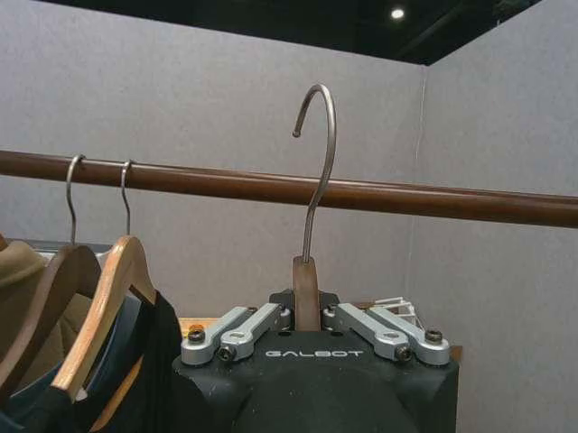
The 3D distance between point <369, 102> and point <220, 225> comes to 0.55 meters.
Between point <238, 210> and point <335, 251>, the distance is 0.31 meters.
The camera is separated from point <252, 212> by 1.01 meters.
Seen from the camera, point <182, 278> lies at a depth of 0.99 meters.
As far as I can tell, point <369, 102> is 1.02 meters from the camera.
Relative to the camera, point <335, 251> sits at a depth of 1.06 meters.
